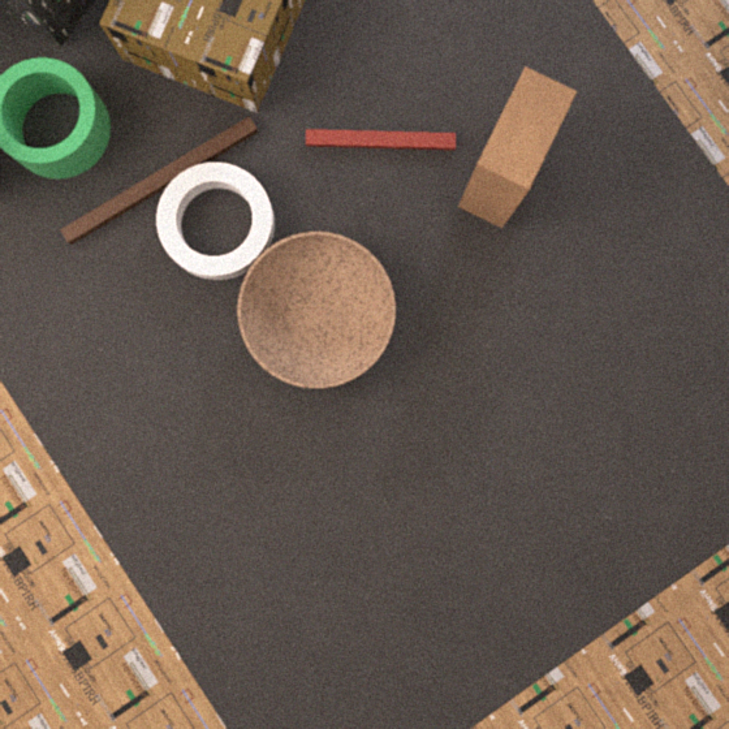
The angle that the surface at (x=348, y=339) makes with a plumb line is 67°.
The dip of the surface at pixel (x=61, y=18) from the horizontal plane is 90°.
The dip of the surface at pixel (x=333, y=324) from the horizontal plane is 0°.
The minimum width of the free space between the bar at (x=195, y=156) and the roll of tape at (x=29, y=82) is 1.7 in.
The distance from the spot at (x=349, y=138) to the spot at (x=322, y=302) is 6.7 in.
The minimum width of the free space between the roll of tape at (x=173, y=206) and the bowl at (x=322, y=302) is 0.4 in.
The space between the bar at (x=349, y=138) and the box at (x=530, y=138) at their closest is 1.1 in.
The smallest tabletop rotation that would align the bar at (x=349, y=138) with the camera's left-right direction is 1°.
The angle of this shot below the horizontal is 85°.
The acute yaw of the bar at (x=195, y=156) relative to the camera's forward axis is 54°.
